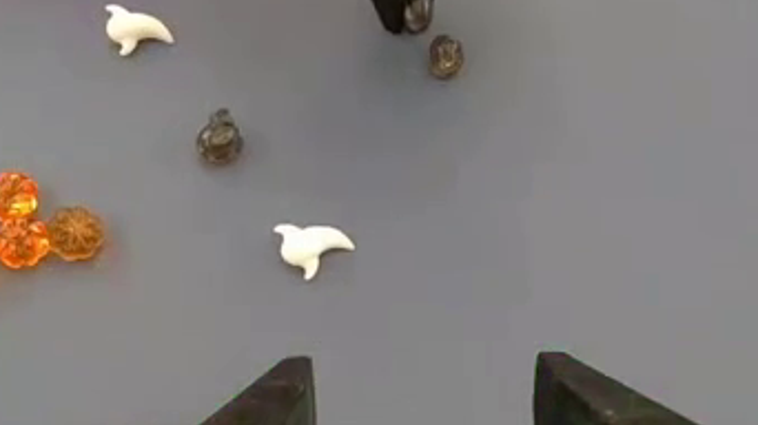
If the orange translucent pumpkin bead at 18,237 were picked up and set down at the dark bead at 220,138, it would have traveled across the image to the right.
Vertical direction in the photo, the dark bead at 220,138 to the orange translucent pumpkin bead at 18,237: down.
